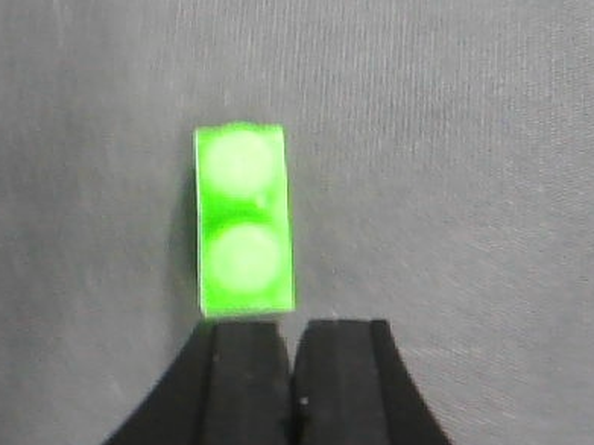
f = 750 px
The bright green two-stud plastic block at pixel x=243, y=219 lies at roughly 0.25m from the camera.
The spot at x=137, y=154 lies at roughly 0.29m from the camera.
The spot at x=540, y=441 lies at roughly 0.30m from the camera.
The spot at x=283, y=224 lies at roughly 0.26m from the camera.
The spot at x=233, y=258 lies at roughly 0.25m from the camera.
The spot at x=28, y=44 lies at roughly 0.29m from the camera.
